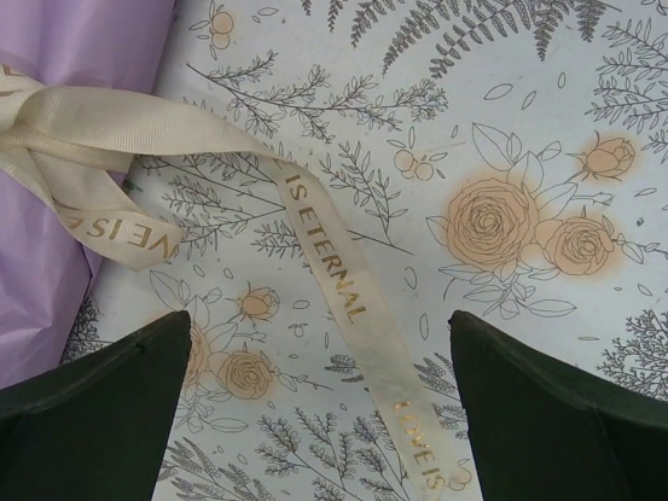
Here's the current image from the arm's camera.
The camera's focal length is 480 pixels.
Should someone push the looped cream ribbon at (58, 138) rightward, as the camera sees it, to bring it within the gripper's reach?
Answer:
yes
In a list sorted by increasing x-coordinate, would an object exactly at the image centre come after or before the purple paper at (74, 25)?
Answer:
after
